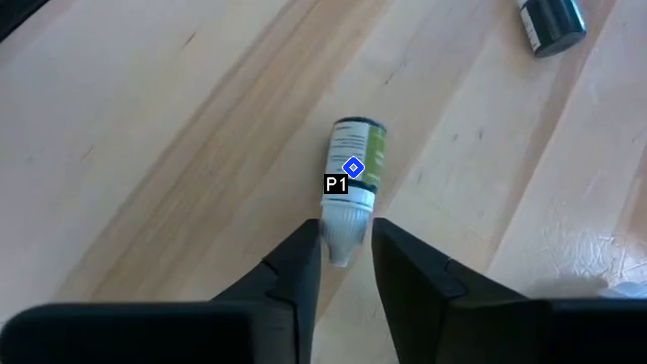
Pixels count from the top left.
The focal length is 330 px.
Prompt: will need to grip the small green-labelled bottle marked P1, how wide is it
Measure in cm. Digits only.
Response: 1.7

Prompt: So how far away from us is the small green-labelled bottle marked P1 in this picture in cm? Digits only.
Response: 10.5

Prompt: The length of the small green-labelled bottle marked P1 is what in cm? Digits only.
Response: 4.8

